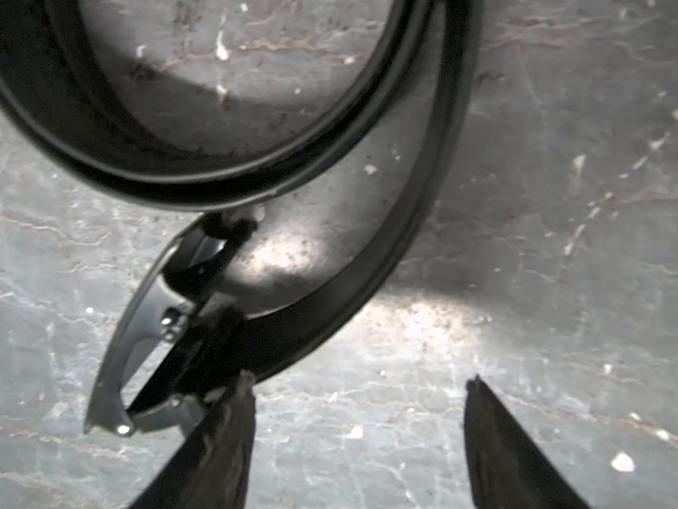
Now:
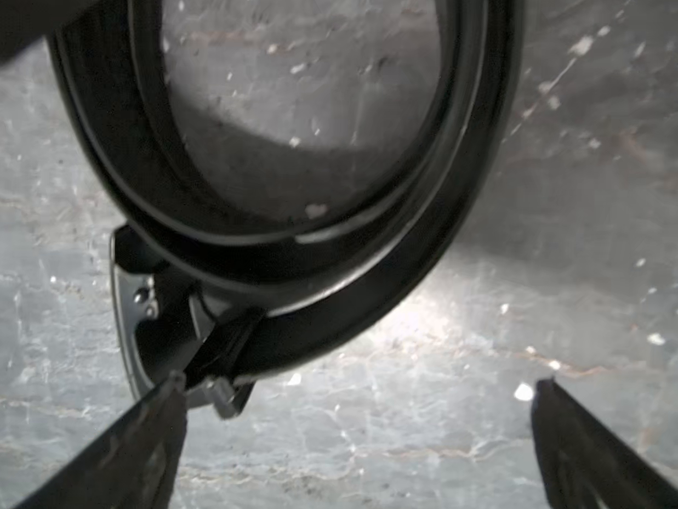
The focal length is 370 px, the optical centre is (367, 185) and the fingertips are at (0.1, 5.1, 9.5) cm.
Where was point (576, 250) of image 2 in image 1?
out of view
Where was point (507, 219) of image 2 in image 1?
[620, 267]
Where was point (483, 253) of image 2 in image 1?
[587, 304]
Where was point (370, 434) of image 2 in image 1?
[439, 496]
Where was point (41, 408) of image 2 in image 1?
[74, 445]
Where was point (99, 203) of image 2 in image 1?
[142, 230]
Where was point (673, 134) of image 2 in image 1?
out of view
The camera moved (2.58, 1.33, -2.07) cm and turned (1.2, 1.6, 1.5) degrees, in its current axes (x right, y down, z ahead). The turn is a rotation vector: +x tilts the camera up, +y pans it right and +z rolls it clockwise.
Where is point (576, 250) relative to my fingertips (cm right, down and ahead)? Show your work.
Same point in image 1: out of view, so can't triangulate
Depth by eye ≈ 14.4 cm
Right of the camera = (x - centre x) × depth / focal length = (576 - 367) × 14.4 / 370 = 8.1 cm
Down from the camera = (y - centre y) × depth / focal length = (250 - 185) × 14.4 / 370 = 2.5 cm
From the fingertips = (right, down, depth) - fingertips = (8.1, 2.5, 14.4) - (0.1, 5.1, 9.5) = (8.0, -2.6, 4.9) cm
Between the fingers? no
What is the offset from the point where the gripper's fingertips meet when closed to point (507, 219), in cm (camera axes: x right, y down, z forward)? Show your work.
Same point in image 1: (620, 267)
Lens distortion: small
Without the rotation = (620, 267) rotated by (-1.2, -1.6, -1.5) degrees = (608, 267)
Shift in x = 608 - 507 = 101 px
Pixels from centre = 608 - 367 = 241 px
Depth = (focal length × move right - pixels from centre × move ahead) / shift = (370 × 2.58 - 241 × (-2.07)) / 101 = (954.6 - (-498.87)) / 101 = 1453.47 / 101 = 14.4 cm
Right of the camera = (x - centre x) × depth / focal length = (507 - 367) × 14.4 / 370 = 5.4 cm
Down from the camera = (y - centre y) × depth / focal length = (219 - 185) × 14.4 / 370 = 1.3 cm
From the fingertips = (right, down, depth) - fingertips = (5.4, 1.3, 14.4) - (0.1, 5.1, 9.5) = (5.3, -3.8, 4.9) cm
Between the fingers? no
